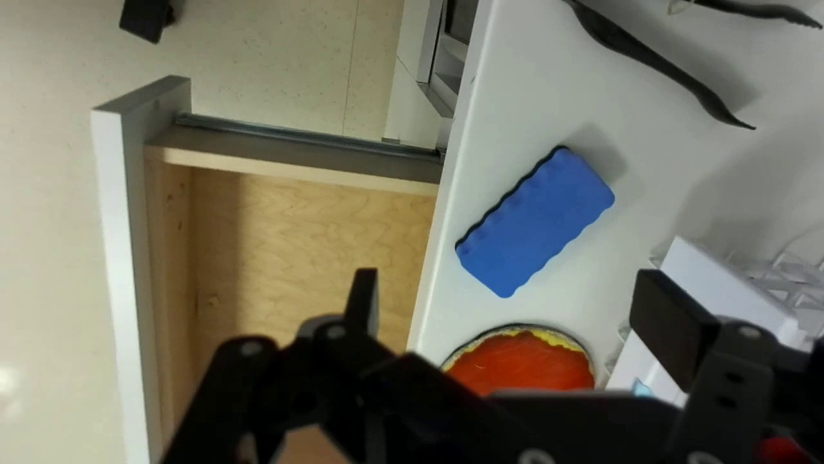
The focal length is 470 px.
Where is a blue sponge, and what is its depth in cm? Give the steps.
Position in the image: (559, 198)
Opposite edges: (474, 276), (591, 168)
Apparent span = √((591 - 474)² + (276 - 168)²) = 159 px
True span ≈ 10.2 cm
Distance from the camera = focal length × true span / apparent span = 470 × 10.2 / 159 = 30.2 cm
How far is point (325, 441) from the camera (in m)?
0.577
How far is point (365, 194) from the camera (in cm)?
48.6
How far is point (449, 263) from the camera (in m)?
0.345
